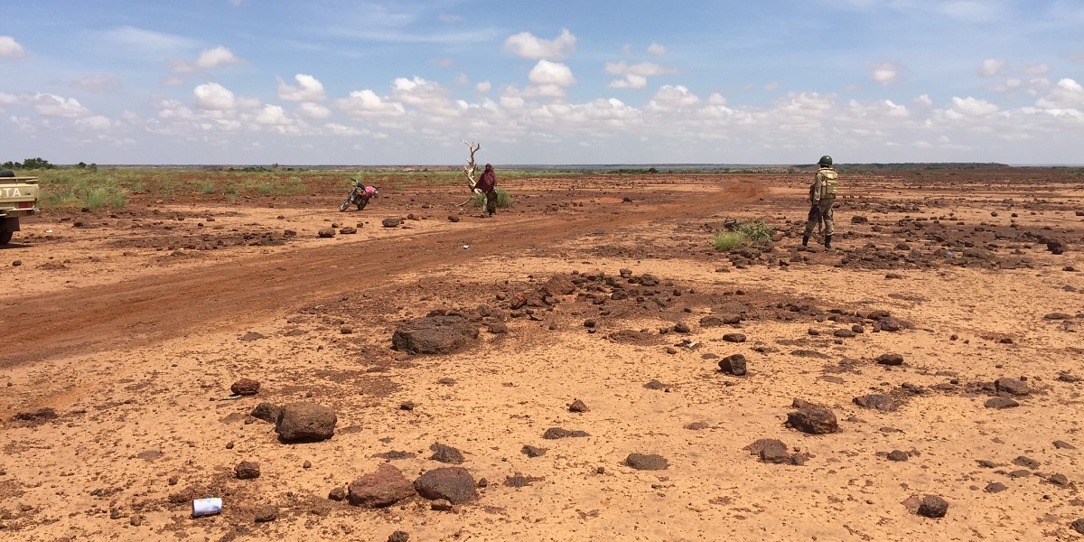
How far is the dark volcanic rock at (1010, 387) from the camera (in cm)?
655.1
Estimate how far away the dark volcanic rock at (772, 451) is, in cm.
523.8
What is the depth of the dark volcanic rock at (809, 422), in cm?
564.8
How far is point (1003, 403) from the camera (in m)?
6.189
